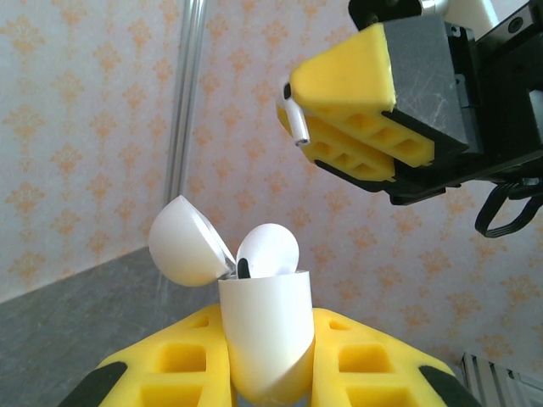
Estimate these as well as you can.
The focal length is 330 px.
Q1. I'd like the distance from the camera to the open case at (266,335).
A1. It's roughly 2.6 inches from the lens.

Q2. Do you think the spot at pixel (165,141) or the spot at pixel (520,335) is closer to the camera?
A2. The spot at pixel (520,335) is the nearer one.

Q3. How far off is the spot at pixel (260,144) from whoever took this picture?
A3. Looks like 29.4 inches.

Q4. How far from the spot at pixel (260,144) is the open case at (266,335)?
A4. 27.6 inches

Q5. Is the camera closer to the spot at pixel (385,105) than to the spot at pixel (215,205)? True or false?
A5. true

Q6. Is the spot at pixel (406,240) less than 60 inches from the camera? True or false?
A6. true

